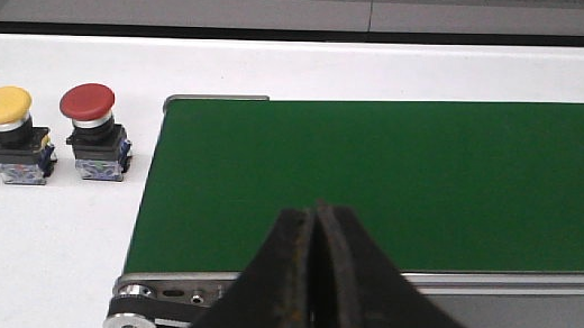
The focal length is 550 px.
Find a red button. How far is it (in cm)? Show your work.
Pixel: (89, 101)
Opposite edges: (61, 102), (113, 102)
Span in pixels = 113 - 61 = 52 px
Actual span ≈ 3.7 cm
Distance from the camera = focal length · actual span / span in pixels = 550 · 3.7 / 52 = 39.1 cm
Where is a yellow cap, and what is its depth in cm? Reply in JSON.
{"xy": [3, 105], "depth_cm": 39.9}
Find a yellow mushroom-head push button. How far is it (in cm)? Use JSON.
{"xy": [21, 147], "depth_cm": 41.7}
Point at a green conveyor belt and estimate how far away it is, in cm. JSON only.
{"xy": [458, 185], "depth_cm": 36.7}
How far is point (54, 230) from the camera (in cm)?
40.9
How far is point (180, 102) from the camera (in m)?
0.415
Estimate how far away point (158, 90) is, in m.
0.532
